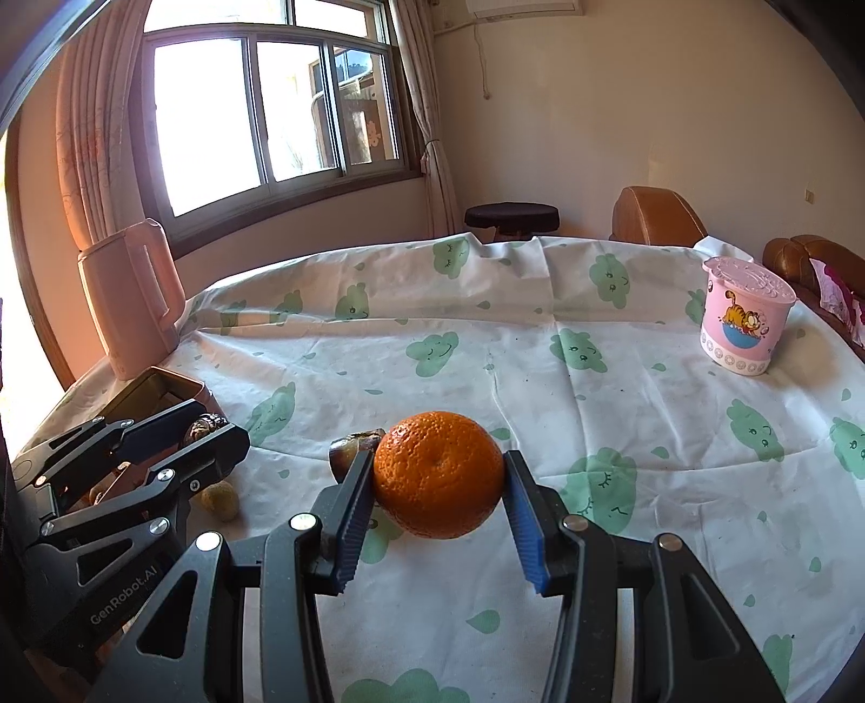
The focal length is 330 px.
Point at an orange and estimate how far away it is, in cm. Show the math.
Location: (439, 467)
Edge pixels: (393, 518), (483, 428)
Apparent size = sqrt((483 - 393)^2 + (518 - 428)^2) = 127 px
Physical size ≈ 4.2 cm
Depth = focal length * physical size / apparent size = 330 * 4.2 / 127 = 10.9 cm
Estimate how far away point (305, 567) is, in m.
0.061
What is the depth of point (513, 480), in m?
0.097
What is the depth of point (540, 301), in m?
0.316
